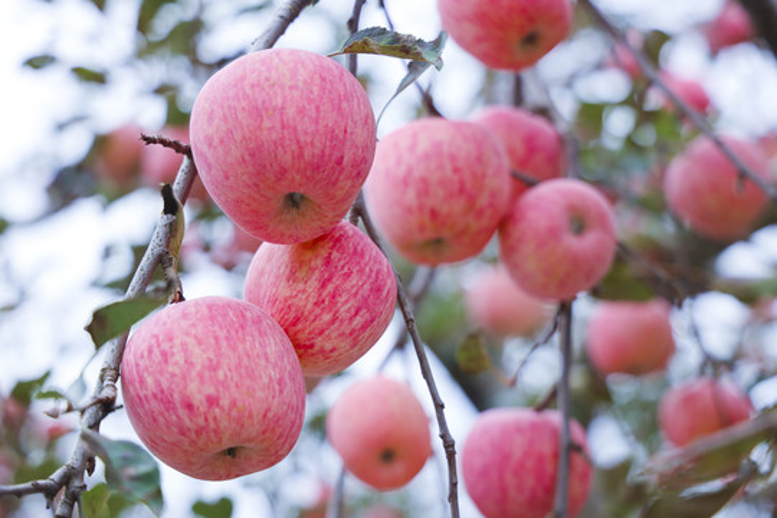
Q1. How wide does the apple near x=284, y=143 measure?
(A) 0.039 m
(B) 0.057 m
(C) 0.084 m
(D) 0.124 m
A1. C

